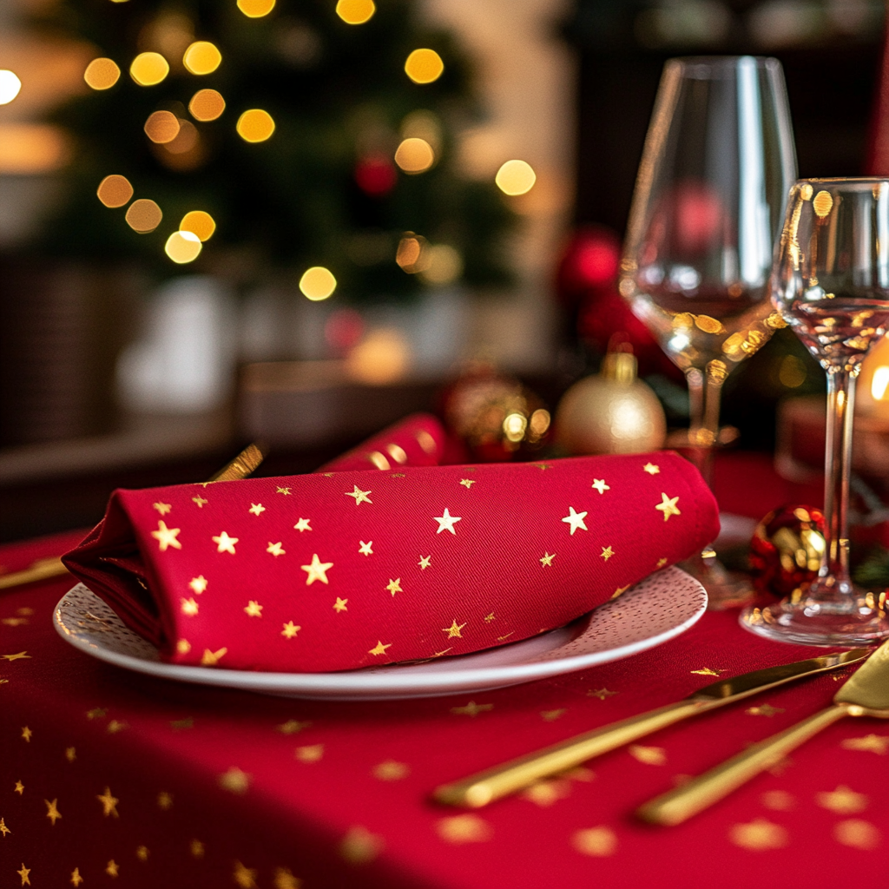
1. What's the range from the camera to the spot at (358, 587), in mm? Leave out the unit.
522
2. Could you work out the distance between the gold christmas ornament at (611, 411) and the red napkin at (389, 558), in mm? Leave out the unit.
356
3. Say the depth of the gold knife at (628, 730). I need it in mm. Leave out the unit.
482
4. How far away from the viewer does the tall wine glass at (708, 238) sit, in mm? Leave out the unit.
699
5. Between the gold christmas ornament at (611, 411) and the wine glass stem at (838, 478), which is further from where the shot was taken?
gold christmas ornament
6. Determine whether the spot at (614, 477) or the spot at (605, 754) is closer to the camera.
spot at (605, 754)
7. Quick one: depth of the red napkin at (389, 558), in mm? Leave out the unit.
530
